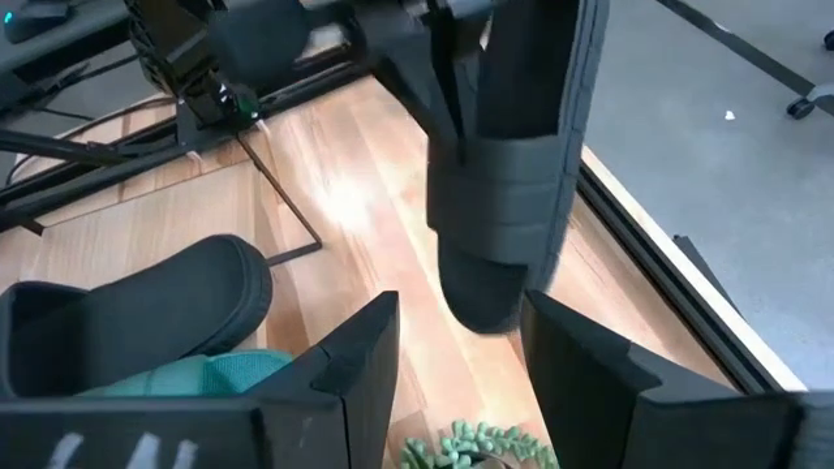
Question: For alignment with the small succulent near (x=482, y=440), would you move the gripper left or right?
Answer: Right, I think.

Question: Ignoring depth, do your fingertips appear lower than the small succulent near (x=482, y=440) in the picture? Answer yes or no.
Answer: No.

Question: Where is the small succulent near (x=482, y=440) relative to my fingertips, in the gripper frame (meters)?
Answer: You'd move 0.035 meters right, 0.213 meters down and 0.159 meters forward.

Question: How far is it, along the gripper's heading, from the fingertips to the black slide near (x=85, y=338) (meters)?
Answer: Approx. 0.130 meters.

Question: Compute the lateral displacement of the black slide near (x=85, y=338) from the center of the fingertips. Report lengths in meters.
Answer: 0.227 meters left, roughly.

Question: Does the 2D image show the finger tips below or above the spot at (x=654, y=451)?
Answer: In the 2D image, the finger tips are above the spot at (x=654, y=451).

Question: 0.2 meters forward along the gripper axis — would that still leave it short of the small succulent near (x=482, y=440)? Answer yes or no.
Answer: No

